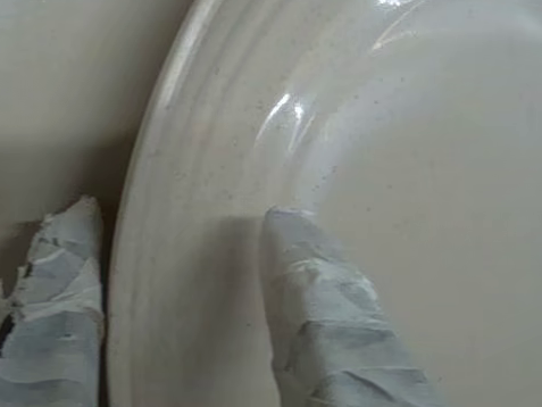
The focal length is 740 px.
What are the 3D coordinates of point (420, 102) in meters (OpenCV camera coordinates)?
(0.032, -0.022, 0.177)

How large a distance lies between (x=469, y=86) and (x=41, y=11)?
105 mm

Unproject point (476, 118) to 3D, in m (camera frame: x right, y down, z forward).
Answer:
(0.046, -0.019, 0.186)

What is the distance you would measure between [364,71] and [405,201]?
0.03m

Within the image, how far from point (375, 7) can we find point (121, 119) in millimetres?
66

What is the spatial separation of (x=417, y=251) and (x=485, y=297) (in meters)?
0.03

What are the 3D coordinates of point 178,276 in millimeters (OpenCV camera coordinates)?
(-18, 14, 141)

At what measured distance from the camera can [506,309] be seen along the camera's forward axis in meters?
0.20

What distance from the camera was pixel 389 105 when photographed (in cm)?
17.2

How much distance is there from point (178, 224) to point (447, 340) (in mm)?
88

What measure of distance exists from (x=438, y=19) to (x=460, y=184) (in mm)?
39

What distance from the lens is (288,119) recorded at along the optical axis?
156 millimetres

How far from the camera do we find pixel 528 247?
20.4cm

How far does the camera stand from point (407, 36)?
171mm

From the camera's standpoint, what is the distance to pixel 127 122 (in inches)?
4.97

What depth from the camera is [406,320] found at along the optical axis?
0.19 m

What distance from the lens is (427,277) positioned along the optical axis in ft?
0.62

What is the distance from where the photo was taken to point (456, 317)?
0.20 m
